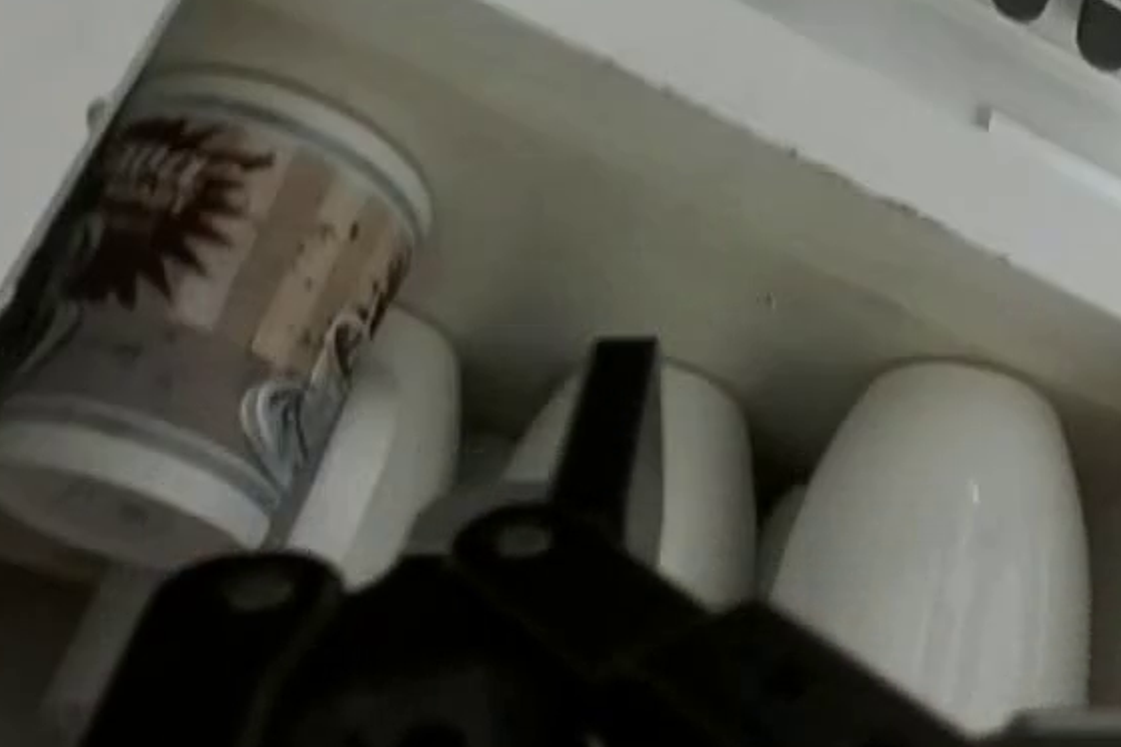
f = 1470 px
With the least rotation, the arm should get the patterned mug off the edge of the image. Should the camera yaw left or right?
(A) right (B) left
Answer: A
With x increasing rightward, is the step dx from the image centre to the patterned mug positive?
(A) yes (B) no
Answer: B
